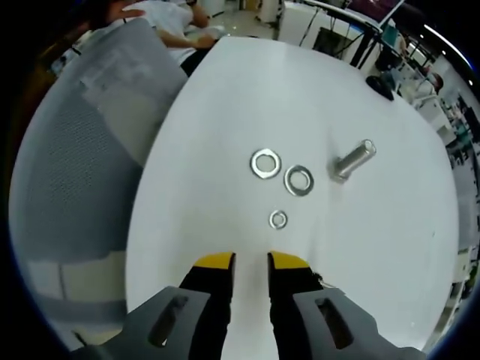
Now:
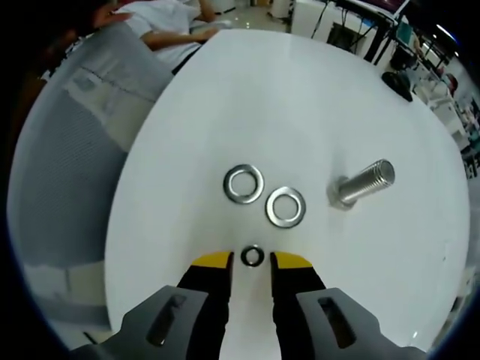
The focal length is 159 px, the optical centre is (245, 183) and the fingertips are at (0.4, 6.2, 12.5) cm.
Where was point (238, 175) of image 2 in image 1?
[260, 157]
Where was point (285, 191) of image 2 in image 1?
[297, 168]
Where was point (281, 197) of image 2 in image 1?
[295, 172]
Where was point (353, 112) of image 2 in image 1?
[342, 110]
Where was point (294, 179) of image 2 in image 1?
[300, 160]
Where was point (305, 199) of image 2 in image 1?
[312, 175]
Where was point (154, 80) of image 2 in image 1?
[169, 80]
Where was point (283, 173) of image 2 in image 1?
[292, 155]
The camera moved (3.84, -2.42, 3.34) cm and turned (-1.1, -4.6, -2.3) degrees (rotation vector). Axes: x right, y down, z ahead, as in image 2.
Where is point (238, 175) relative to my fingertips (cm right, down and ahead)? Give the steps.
Match in image 1: (260, 157)
Lens distortion: small
Without the rotation = (260, 157) rotated by (1.1, 4.6, 2.3) degrees = (274, 154)
Disparity in x = 274 - 238 = 36 px
Pixels from centre = 274 - 245 = 29 px
Depth = (focal length * move right - pixels from centre * move ahead) / disparity = (159 * 3.84 - 29 * 3.34) / 36 = (610.56 - 96.86) / 36 = 513.7 / 36 = 14.3 cm
Right of the camera = (x - centre x) * depth / focal length = (238 - 245) * 14.3 / 159 = -0.6 cm
Down from the camera = (y - centre y) * depth / focal length = (175 - 183) * 14.3 / 159 = -0.7 cm
Offset = (right, down, depth) - fingertips = (-0.6, -0.7, 14.3) - (0.4, 6.2, 12.5) = (-1.0, -6.9, 1.8) cm
Between the fingers? no
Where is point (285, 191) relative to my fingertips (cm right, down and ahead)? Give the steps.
Match in image 1: (297, 168)
Lens distortion: too large to triangulate
Depth ~ 13.4 cm
Right of the camera = (x - centre x) * depth / focal length = (285 - 245) * 13.4 / 159 = 3.4 cm
Down from the camera = (y - centre y) * depth / focal length = (191 - 183) * 13.4 / 159 = 0.7 cm
Offset = (right, down, depth) - fingertips = (3.4, 0.7, 13.4) - (0.4, 6.2, 12.5) = (3.0, -5.5, 0.9) cm
Between the fingers? no
